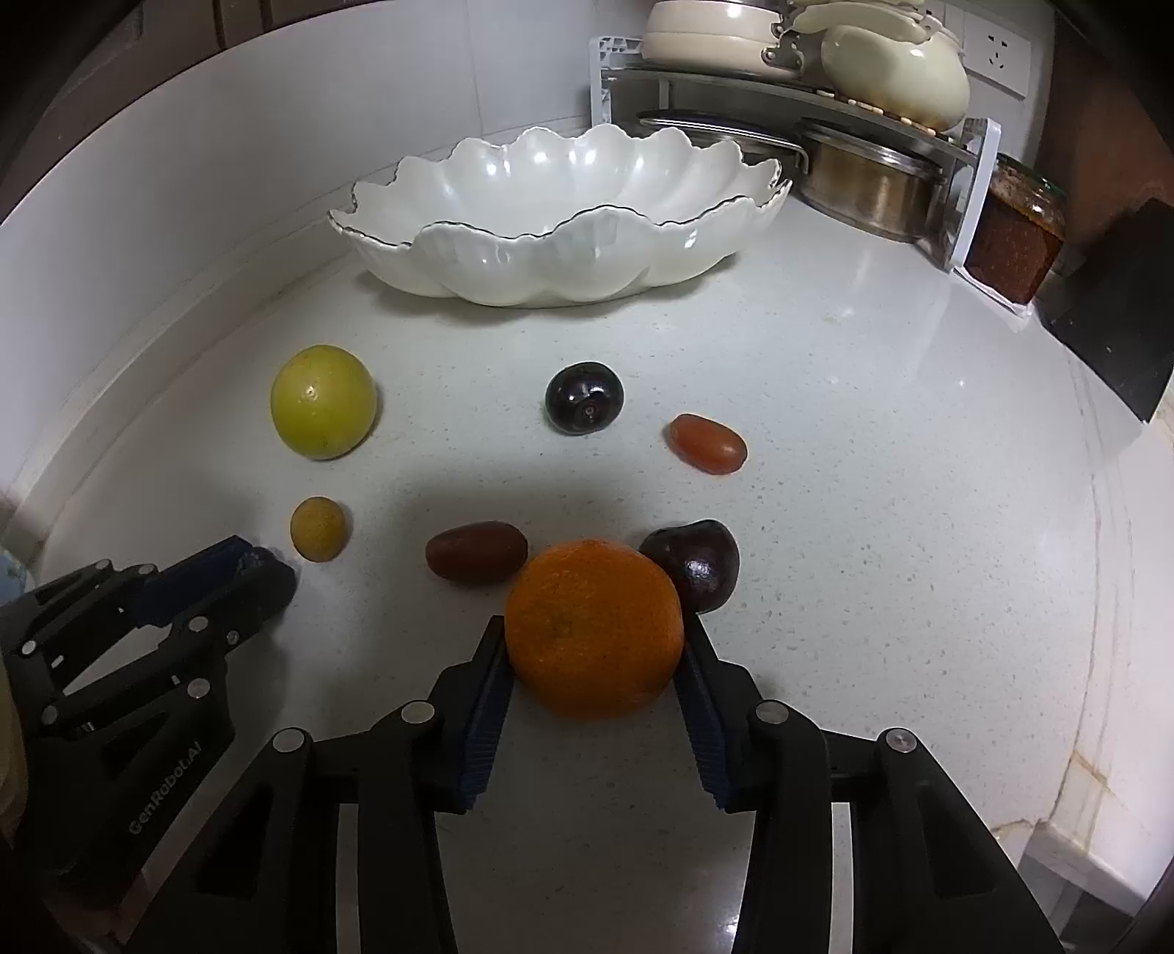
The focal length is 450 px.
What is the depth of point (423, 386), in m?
0.195
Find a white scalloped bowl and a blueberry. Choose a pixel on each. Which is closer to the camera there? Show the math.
White scalloped bowl: pixel (540, 220), depth ≈ 29.0 cm
Blueberry: pixel (585, 395), depth ≈ 15.7 cm
Compare the depths: 15.7 < 29.0
Answer: blueberry
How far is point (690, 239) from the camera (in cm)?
16.7
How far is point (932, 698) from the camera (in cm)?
10.6
